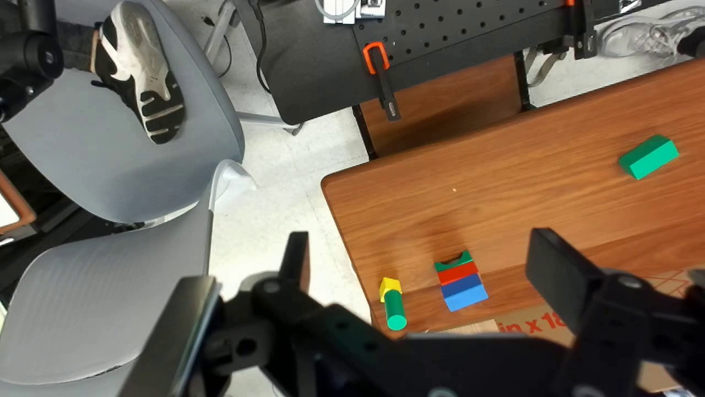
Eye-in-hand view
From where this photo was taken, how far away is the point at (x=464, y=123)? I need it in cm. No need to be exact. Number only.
137

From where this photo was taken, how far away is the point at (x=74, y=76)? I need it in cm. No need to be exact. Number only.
86

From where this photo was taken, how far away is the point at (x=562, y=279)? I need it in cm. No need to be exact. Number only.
14

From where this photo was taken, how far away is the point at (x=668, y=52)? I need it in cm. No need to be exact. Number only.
129

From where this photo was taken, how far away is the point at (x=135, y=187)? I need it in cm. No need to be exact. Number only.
98

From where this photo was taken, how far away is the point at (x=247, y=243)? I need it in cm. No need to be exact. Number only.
162

